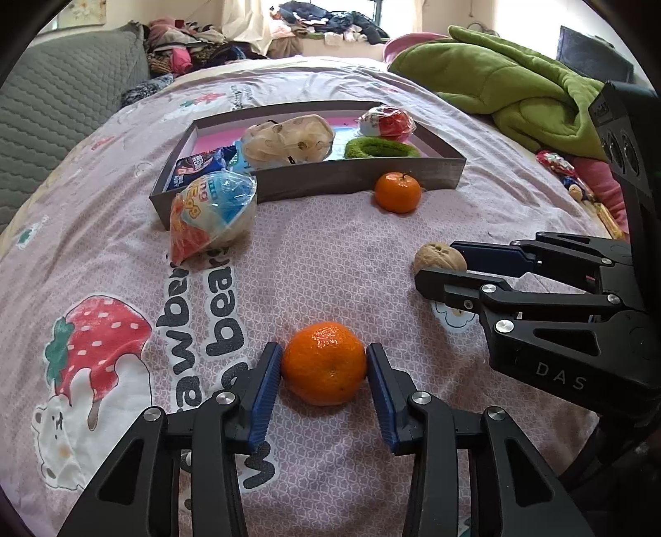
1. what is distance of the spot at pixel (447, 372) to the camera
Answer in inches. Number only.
4.8
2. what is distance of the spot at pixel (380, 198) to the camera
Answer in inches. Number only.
7.7
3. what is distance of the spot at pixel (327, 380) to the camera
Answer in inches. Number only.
4.0
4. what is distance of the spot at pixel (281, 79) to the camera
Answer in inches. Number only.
20.9
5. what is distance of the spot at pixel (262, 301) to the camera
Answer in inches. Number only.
5.6
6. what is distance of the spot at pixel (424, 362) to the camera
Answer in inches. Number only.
5.0
